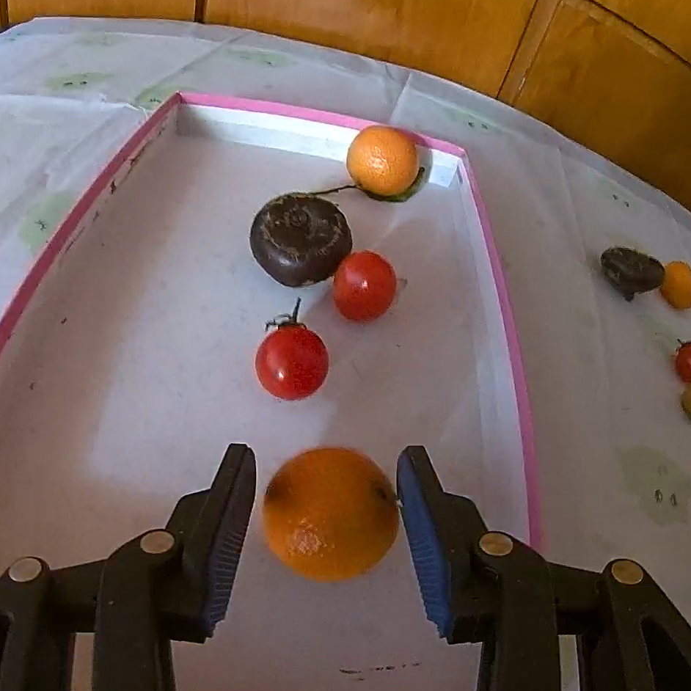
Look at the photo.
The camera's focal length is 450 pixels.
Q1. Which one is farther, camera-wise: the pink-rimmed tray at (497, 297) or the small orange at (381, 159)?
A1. the small orange

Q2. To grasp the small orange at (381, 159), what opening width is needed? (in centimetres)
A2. 4.1 cm

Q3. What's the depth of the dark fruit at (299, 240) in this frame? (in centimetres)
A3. 18.3 cm

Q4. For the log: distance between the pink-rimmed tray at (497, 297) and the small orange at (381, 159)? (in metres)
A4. 0.099 m

